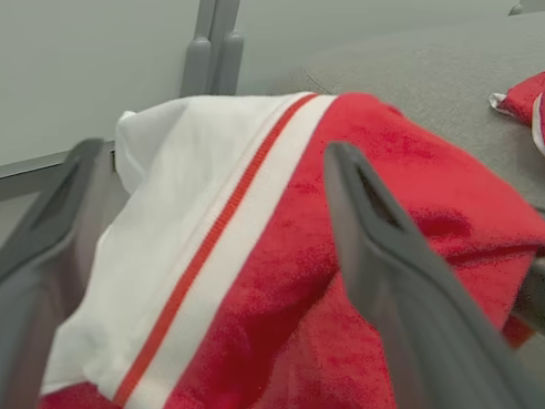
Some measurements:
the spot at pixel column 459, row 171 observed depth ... 13.1 cm
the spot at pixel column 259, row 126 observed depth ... 14.3 cm
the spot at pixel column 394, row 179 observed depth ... 12.7 cm
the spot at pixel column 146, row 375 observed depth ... 12.5 cm
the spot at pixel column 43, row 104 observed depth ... 66.8 cm
